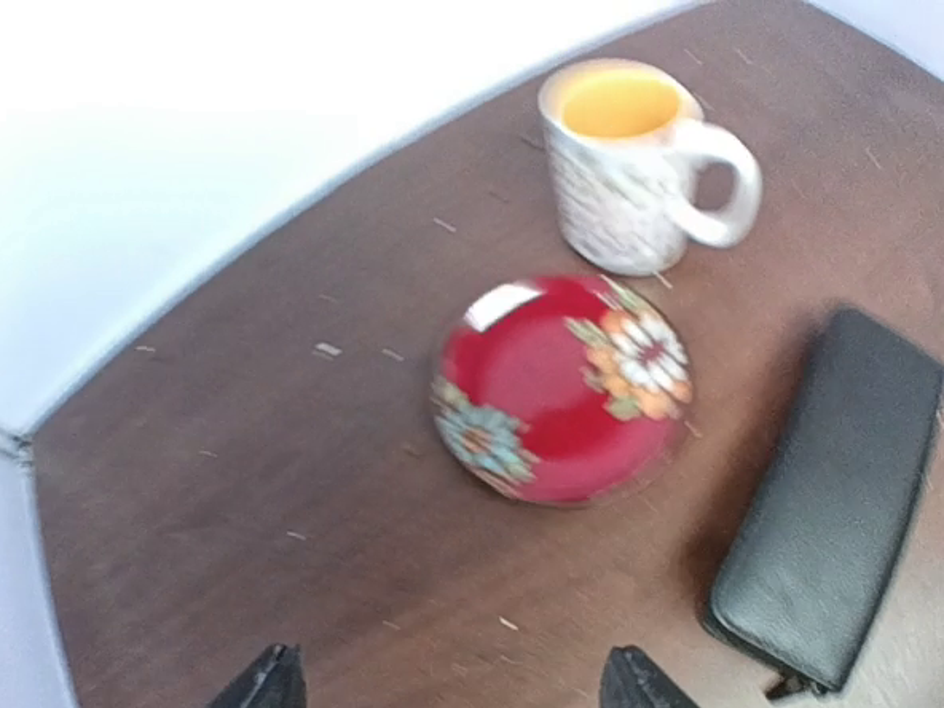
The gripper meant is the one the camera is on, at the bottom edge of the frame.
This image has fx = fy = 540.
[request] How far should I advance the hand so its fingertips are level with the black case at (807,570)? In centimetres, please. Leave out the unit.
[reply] 10.8
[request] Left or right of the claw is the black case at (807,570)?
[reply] right
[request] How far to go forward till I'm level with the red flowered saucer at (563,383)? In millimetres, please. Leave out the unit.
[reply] 248
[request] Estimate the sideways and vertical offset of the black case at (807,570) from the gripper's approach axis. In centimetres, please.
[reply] right: 18.5; down: 8.8
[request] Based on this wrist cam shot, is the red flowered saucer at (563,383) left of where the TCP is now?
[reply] no
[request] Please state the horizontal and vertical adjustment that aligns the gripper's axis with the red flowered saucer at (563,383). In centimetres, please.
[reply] right: 7.0; down: 4.3
